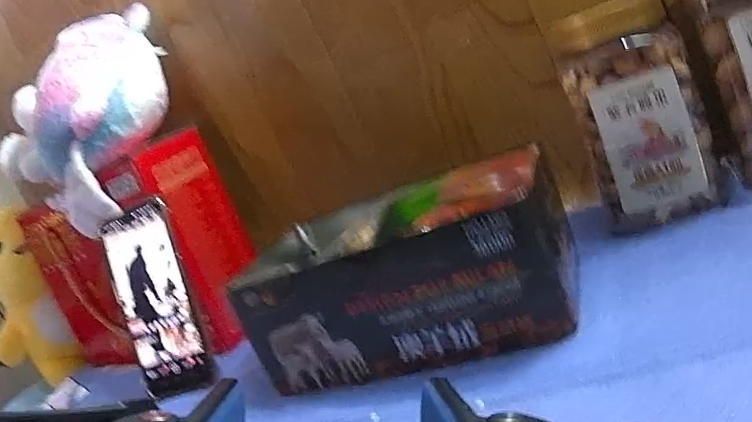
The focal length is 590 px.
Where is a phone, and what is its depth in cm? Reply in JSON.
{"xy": [163, 320], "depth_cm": 46.6}
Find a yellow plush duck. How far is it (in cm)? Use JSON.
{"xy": [36, 331], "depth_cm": 60.9}
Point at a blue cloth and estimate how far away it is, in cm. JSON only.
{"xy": [710, 335], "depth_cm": 22.7}
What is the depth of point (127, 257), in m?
0.476
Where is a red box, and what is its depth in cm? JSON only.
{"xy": [176, 168], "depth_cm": 50.7}
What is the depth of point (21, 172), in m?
0.531
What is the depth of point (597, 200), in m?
0.447
